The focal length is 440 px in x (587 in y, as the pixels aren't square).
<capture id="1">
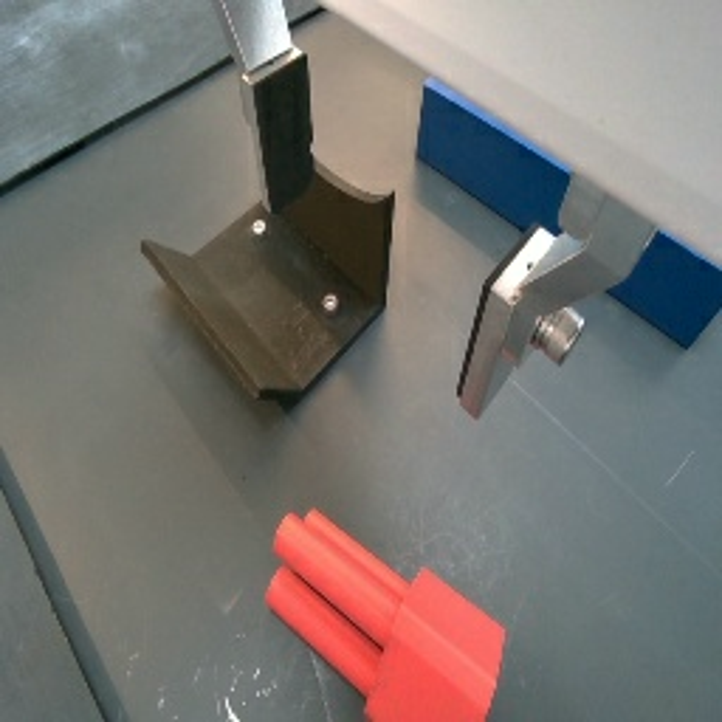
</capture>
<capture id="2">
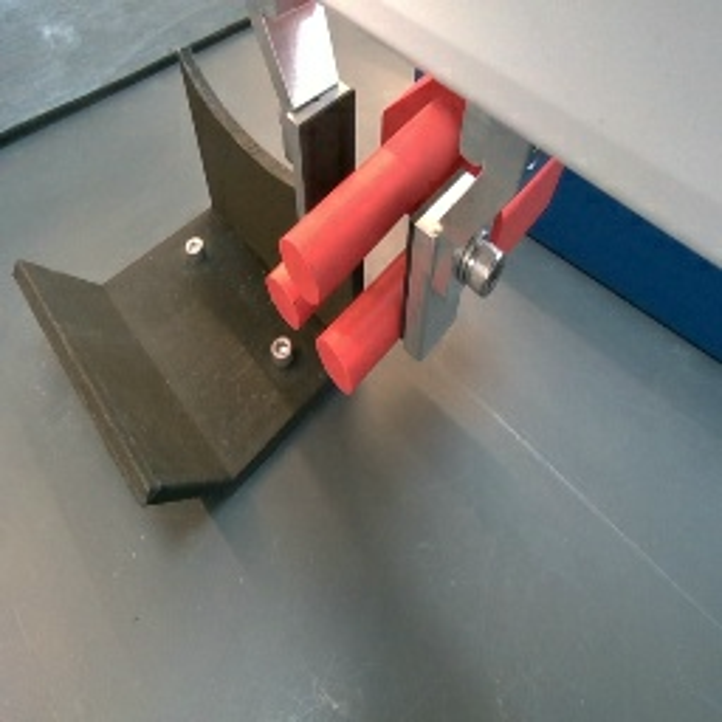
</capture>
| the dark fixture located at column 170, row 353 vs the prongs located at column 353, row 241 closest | The prongs. |
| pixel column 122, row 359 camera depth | 7.5 inches. |
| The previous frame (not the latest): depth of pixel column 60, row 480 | 9.7 inches. |
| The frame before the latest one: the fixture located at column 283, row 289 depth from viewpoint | 11.8 inches. |
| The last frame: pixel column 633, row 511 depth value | 7.0 inches. |
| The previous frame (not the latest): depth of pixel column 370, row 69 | 17.0 inches. |
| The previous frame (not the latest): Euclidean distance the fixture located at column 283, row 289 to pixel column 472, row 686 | 8.2 inches. |
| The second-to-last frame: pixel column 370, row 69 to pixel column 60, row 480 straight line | 14.7 inches. |
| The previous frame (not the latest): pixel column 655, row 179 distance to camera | 2.4 inches. |
